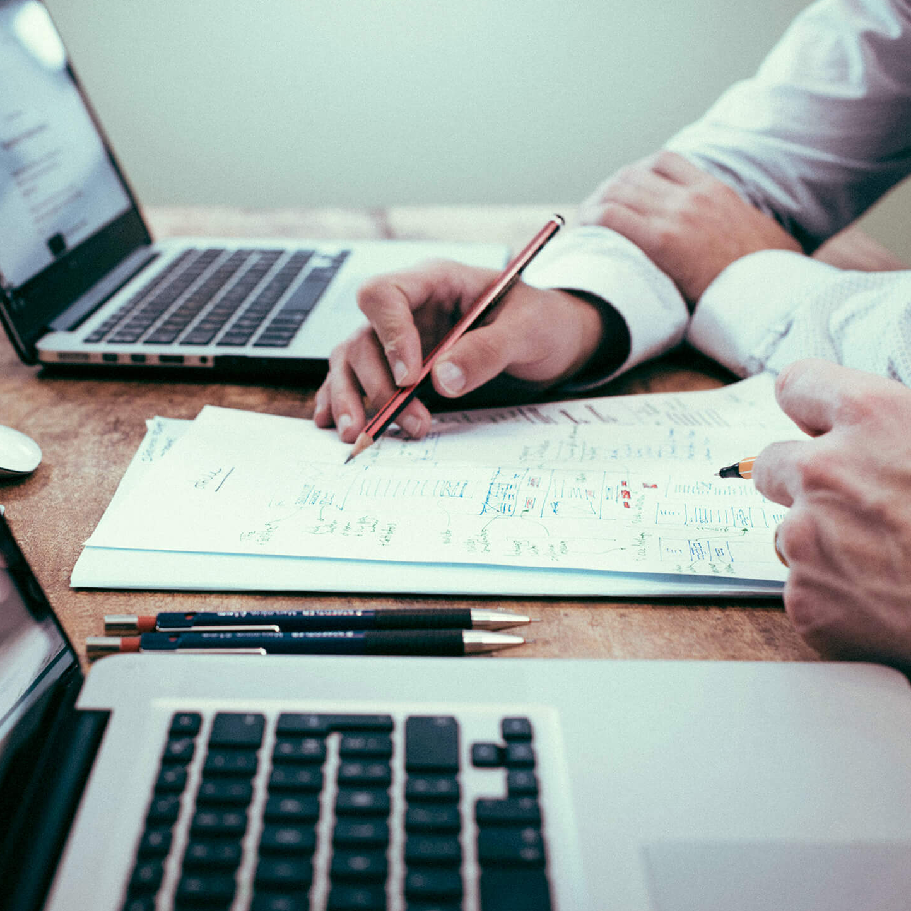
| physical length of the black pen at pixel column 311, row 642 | 0.134m |
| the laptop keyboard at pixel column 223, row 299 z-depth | 0.572m |
